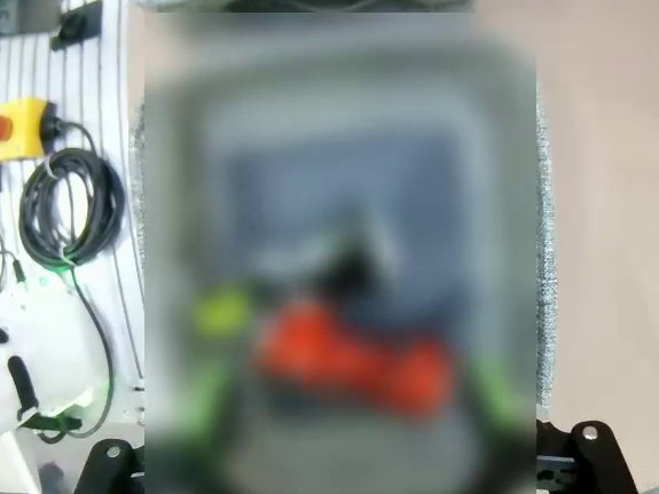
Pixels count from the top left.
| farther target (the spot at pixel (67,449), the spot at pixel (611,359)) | spot at pixel (67,449) |
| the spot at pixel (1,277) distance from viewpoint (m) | 0.450 |
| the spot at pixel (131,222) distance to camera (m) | 0.451 |
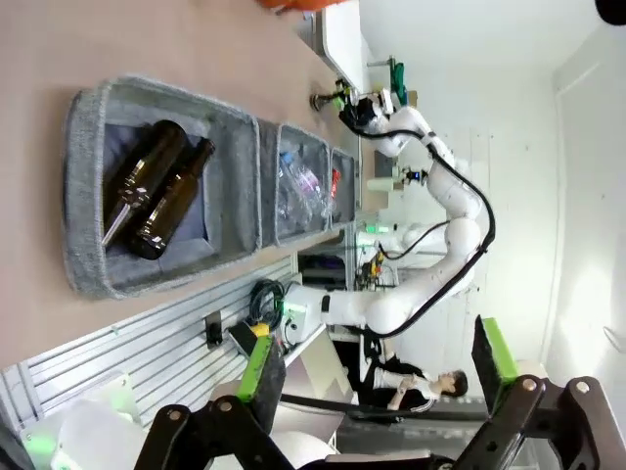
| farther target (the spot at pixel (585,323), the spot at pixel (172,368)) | spot at pixel (585,323) |
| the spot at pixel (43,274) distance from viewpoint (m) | 0.281 |
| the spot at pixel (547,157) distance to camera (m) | 2.996 |
